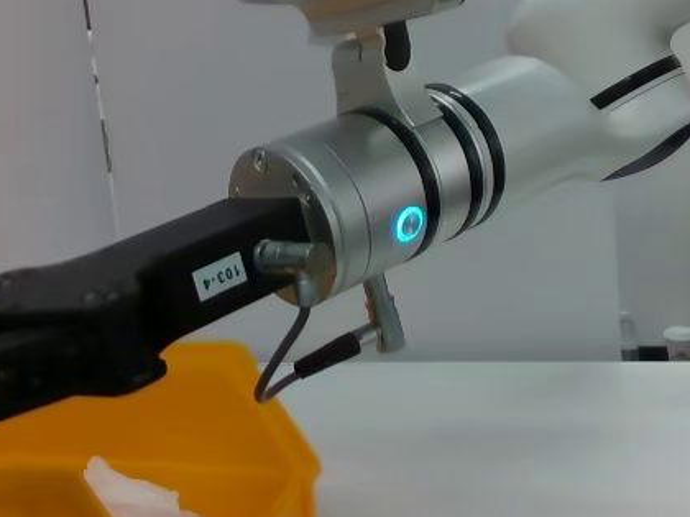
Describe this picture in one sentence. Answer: A white and silver robot arm with a black attachment and a short cable is seen above a yellow-orange bin, with a white surface and a pale wall behind it.
Need to know the nearer one: pixel (666, 512) or the yellow trash can @ (13, 494). Answer: the yellow trash can @ (13, 494)
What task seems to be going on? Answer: The robot may be putting something into or taking something out of the open bin, but the photo doesn't make the task certain.
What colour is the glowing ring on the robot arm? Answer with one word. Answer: Cyan
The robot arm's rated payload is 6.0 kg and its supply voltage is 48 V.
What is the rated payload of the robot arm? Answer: 6.0 kg
